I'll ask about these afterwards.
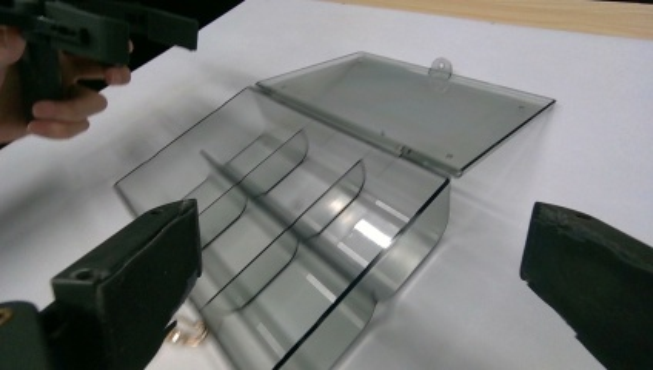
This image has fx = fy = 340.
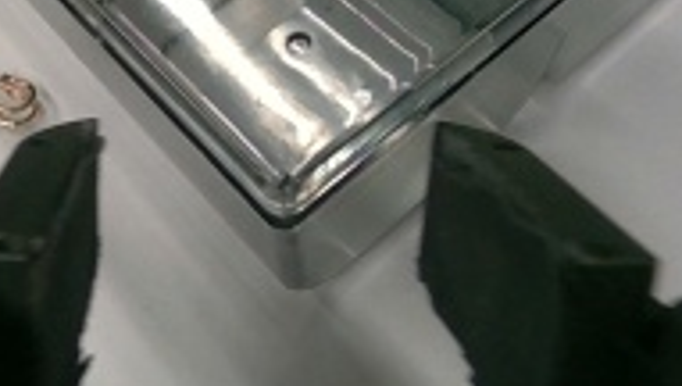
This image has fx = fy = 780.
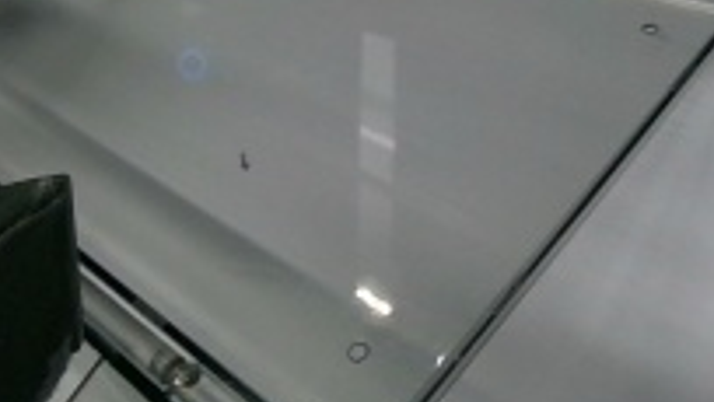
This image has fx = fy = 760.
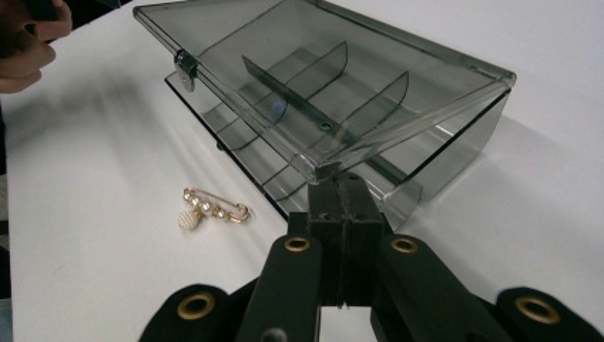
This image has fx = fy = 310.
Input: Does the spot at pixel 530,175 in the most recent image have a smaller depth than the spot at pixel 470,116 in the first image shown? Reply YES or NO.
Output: YES.
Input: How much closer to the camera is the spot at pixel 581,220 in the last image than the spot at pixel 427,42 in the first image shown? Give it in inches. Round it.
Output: 7 inches.
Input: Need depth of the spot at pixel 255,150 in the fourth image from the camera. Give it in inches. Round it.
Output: 9 inches.
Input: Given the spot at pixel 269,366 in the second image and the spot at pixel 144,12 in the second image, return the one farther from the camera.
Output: The spot at pixel 144,12 in the second image.
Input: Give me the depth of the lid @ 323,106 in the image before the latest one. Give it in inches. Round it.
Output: 7 inches.
